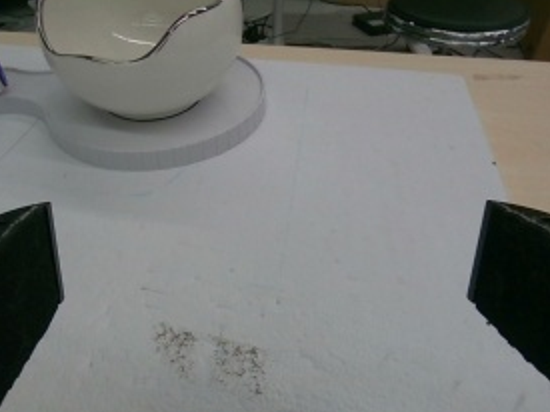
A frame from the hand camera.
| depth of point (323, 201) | 26.0 centimetres. |
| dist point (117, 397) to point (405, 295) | 13.6 centimetres. |
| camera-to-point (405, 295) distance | 21.3 centimetres. |
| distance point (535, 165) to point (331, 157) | 13.4 centimetres. |
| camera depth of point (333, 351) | 18.9 centimetres. |
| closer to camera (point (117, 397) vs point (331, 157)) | Point (117, 397). |
